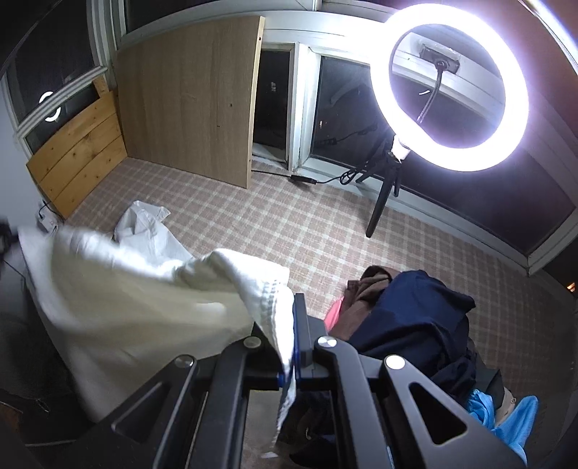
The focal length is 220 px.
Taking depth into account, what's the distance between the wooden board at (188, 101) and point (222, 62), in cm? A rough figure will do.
14 cm
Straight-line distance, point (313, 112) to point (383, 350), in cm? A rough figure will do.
50 cm
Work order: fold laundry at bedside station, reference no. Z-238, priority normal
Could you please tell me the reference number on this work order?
Z-238
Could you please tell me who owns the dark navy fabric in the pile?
I'm sorry, but the photo can't show who owns the navy fabric.
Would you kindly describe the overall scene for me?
The view looks down on a checked beige surface beside dark windows with pale frames, with a bright ring light on a small tripod near the glass. Wooden panels stand at the upper left, and a pile of navy, brown and bright blue fabric lies at the lower right. In the foreground, black gripper parts are visible along with a pale cloth that is partly blurred.
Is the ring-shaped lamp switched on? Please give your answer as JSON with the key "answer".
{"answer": "yes"}
